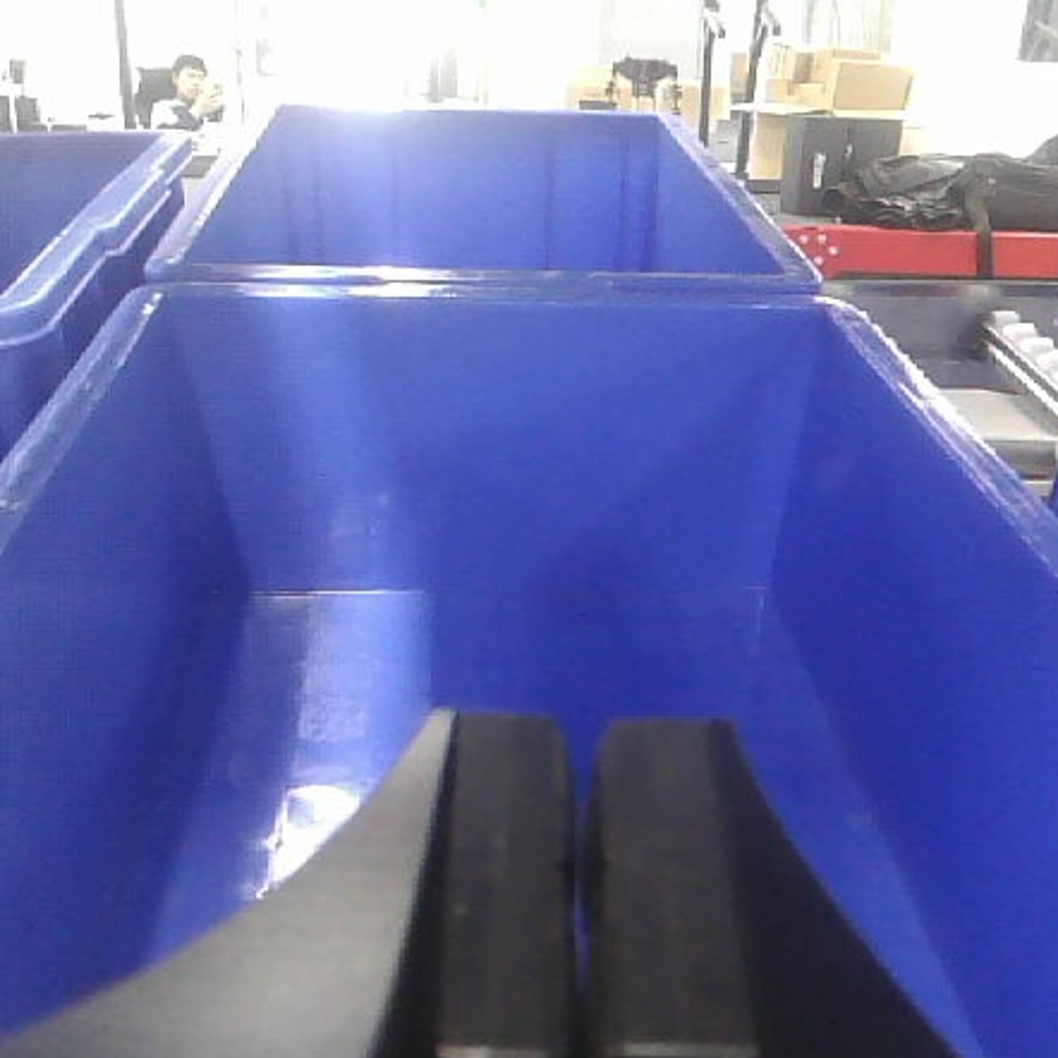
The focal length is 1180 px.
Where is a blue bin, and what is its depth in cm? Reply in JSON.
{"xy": [544, 202], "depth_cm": 99.2}
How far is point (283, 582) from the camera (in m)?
0.622
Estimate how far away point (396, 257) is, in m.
1.004
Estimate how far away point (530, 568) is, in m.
0.631
